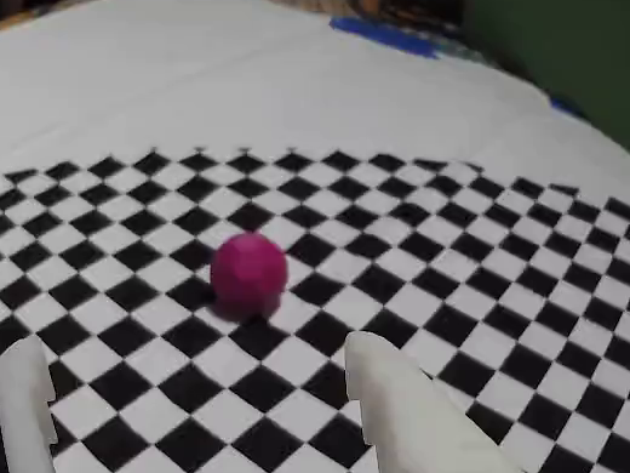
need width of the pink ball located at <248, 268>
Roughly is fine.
Around 3 centimeters, I'd say.
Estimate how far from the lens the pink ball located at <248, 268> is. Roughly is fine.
Looks like 27 centimeters.
